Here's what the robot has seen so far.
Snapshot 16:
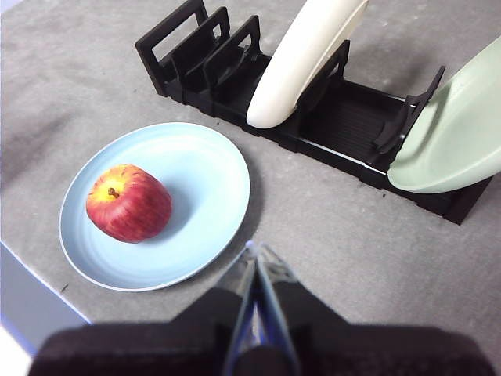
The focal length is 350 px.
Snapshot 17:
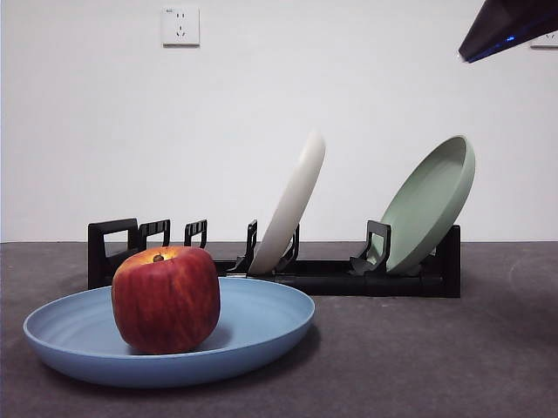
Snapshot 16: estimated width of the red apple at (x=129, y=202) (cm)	7.6
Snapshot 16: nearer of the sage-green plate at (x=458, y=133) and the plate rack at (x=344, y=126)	sage-green plate
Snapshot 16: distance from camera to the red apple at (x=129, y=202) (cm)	31.0
